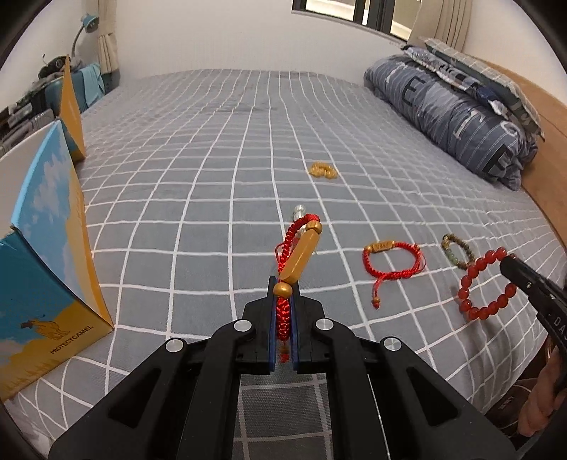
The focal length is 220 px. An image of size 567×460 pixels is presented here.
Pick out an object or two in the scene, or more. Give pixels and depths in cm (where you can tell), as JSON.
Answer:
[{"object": "bed", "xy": [198, 198], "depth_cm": 22.7}, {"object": "blue-and-yellow box", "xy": [45, 269]}]

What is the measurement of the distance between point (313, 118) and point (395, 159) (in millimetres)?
265

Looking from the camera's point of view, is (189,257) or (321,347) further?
(189,257)

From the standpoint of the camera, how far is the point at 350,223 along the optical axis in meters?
0.23

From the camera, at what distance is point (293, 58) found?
86.3 centimetres

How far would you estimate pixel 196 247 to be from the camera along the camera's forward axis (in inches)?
7.15

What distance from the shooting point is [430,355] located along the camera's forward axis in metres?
0.13

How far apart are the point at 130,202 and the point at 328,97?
835mm

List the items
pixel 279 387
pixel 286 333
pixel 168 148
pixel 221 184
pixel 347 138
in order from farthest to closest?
pixel 347 138 → pixel 168 148 → pixel 221 184 → pixel 279 387 → pixel 286 333

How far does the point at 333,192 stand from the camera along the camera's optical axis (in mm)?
263

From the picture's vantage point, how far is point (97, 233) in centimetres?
17.2

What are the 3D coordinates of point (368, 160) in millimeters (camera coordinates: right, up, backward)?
(157, 131, -361)

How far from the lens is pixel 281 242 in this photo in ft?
0.65

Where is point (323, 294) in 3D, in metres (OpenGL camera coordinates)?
(0.032, -0.049, -0.165)

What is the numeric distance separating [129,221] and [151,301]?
102mm

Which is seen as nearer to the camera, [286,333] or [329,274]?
[286,333]

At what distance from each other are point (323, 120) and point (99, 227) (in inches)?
22.36

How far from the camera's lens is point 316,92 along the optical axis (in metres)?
0.77
